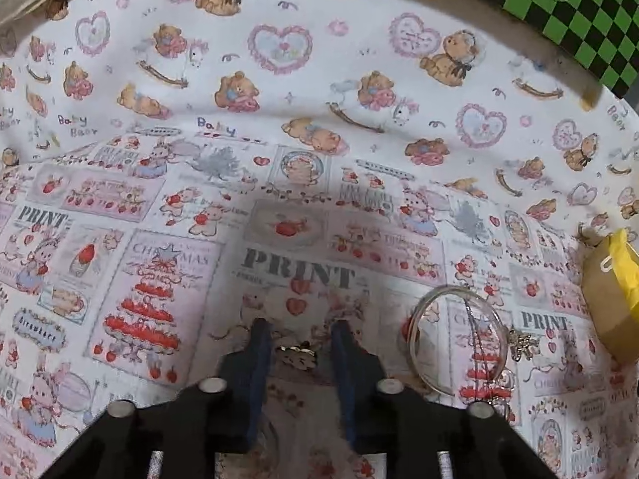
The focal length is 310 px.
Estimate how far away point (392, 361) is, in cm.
12.9
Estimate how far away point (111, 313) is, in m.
0.124
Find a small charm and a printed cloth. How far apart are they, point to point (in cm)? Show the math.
Small charm: at (299, 355), depth ≈ 12.3 cm
Printed cloth: at (302, 136), depth ≈ 20.0 cm
Gap across the image ≈ 12.3 cm
Depth gap = 20.0 - 12.3 = 7.7 cm
Total distance = √(gap across the image² + depth gap²) = √(12.3² + 7.7²) = 14.5 cm
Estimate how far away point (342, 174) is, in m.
0.193
